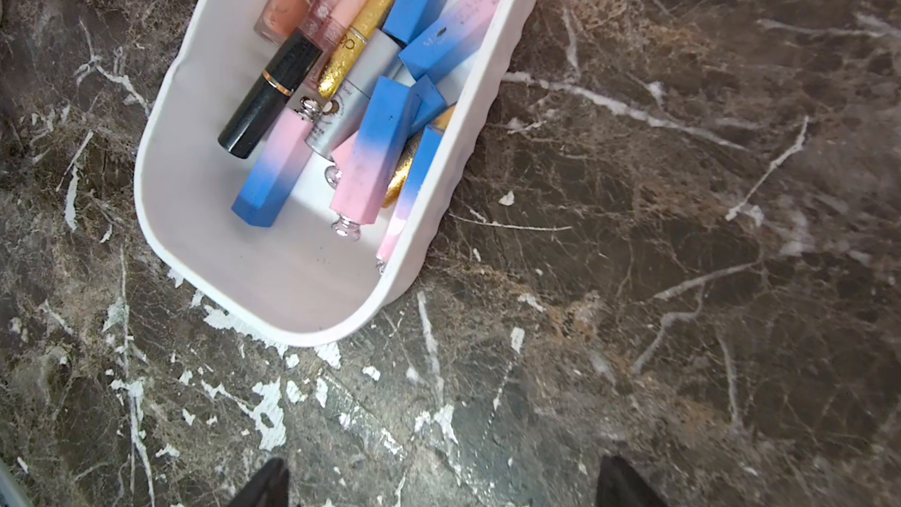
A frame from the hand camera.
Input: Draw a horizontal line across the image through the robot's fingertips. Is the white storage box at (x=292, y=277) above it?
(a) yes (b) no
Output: (a)
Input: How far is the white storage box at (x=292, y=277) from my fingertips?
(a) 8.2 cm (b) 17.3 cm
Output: (b)
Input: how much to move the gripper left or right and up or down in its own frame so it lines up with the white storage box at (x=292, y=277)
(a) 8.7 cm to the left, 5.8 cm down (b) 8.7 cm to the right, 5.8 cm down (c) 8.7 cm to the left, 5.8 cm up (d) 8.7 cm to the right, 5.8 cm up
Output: (a)
